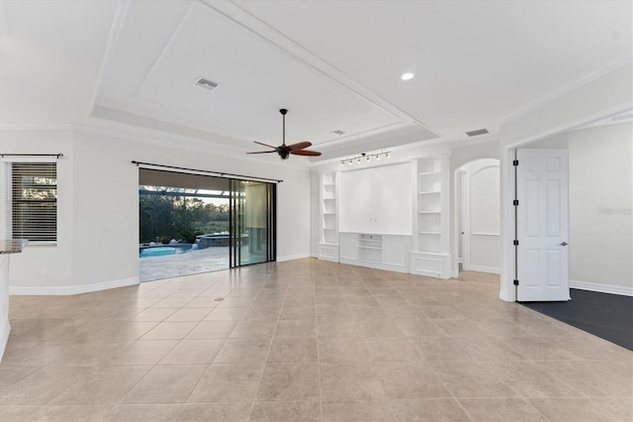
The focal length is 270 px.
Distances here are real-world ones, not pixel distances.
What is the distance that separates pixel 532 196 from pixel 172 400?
5.25 meters

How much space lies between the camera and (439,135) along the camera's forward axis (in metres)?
5.27

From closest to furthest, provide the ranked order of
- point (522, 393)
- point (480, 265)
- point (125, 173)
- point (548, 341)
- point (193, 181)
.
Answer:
point (522, 393)
point (548, 341)
point (125, 173)
point (480, 265)
point (193, 181)

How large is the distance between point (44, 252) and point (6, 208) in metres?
0.94

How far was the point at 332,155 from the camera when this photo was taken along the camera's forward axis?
7.27 metres

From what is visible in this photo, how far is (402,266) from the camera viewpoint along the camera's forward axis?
251 inches

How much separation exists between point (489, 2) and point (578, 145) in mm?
4829

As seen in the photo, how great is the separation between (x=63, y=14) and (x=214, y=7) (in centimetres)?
113

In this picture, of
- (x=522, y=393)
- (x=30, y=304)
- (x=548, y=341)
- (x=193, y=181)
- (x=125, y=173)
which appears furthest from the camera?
(x=193, y=181)

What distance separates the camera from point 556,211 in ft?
13.9

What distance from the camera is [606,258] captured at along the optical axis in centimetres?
475

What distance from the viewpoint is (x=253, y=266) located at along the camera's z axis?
7.00 metres

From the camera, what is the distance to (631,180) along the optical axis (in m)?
4.59

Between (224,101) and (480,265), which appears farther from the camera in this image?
(480,265)

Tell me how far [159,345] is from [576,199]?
716cm

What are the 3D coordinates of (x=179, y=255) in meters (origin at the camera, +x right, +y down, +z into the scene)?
(-4.99, 1.60, 9.79)

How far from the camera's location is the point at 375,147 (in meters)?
6.36

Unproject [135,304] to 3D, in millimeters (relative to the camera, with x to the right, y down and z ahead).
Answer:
(-2726, 1412, 4055)

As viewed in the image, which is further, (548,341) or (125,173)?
(125,173)

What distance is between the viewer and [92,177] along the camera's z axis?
4.74 meters

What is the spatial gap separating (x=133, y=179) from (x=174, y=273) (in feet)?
7.83

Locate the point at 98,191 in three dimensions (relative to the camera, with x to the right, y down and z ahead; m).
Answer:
(-3.90, -0.34, 4.80)
